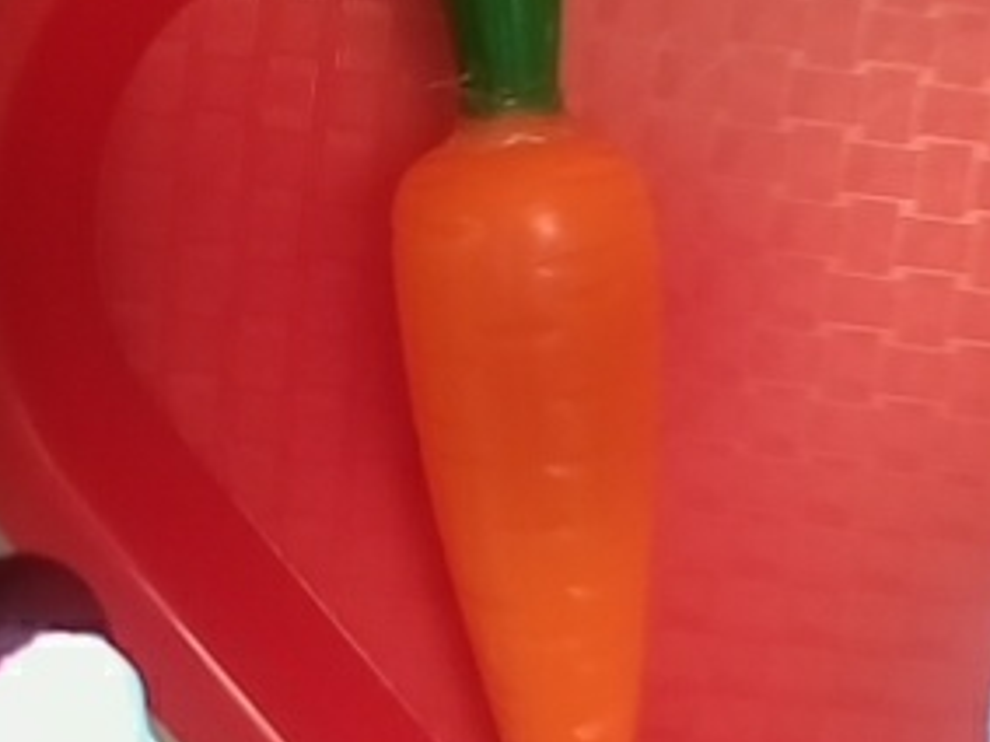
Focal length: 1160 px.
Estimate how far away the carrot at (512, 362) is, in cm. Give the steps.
Physical size: about 2.6 cm
Edges: (406, 367), (655, 357)
Size in pixels = sqrt((655 - 406)^2 + (367 - 357)^2) = 249 px
Distance = focal length * physical size / size in pixels = 1160 * 2.6 / 249 = 12.1 cm
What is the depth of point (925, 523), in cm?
14.8
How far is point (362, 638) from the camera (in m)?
0.145
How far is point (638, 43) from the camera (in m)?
0.141
